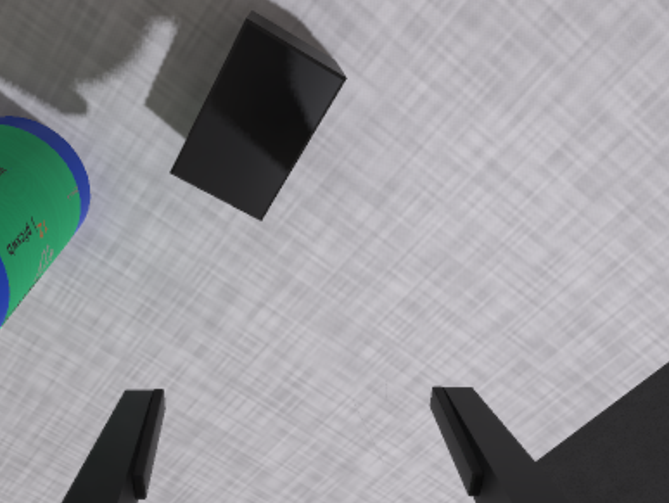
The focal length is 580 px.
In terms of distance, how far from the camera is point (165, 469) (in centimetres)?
32.2

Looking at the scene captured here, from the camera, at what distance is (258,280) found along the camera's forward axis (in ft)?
0.907

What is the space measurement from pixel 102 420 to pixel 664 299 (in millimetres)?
290

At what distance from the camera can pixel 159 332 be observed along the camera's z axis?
11.18 inches

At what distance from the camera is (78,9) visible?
0.220m

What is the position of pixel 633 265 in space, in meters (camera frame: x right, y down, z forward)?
(0.135, 0.007, 0.290)

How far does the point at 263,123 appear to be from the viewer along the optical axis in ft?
0.653

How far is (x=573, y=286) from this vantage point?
292 mm

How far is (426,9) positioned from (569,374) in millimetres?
194

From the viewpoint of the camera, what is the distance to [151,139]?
0.799 feet

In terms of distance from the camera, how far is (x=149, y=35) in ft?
0.743

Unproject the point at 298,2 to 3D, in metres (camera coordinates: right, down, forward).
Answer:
(-0.015, -0.095, 0.228)

